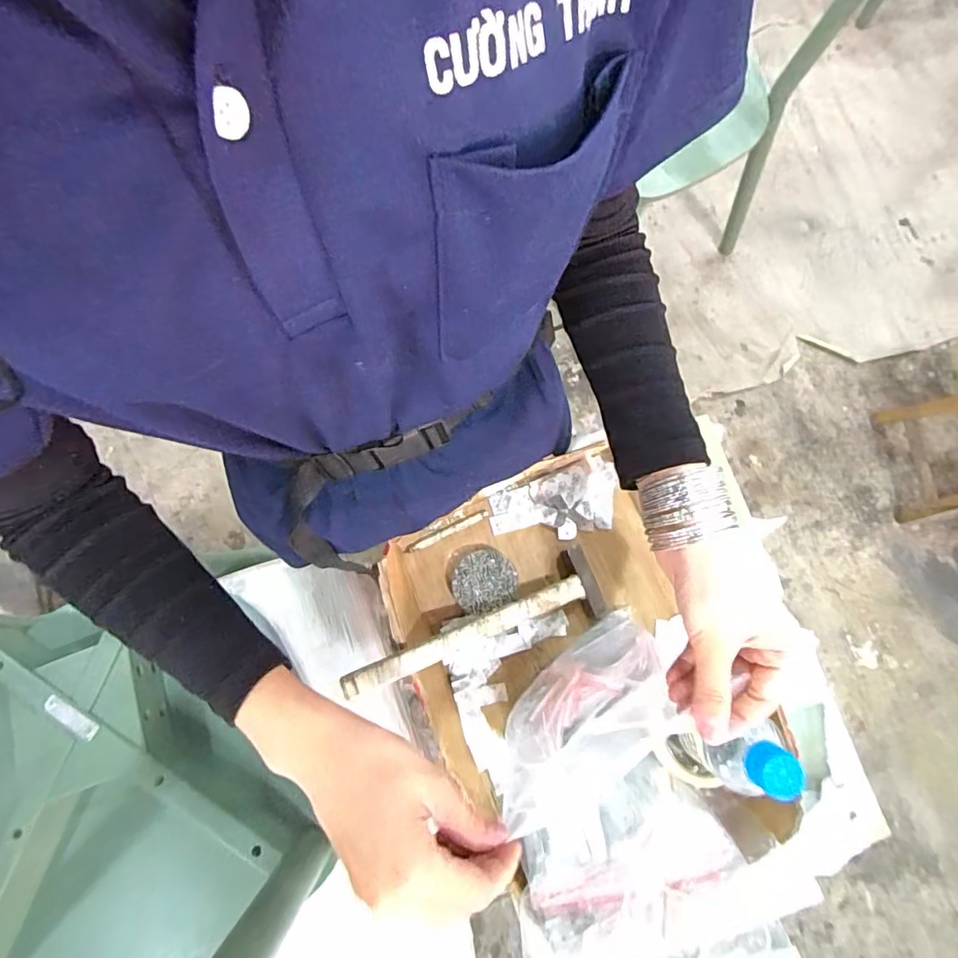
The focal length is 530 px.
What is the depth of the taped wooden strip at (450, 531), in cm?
49.9
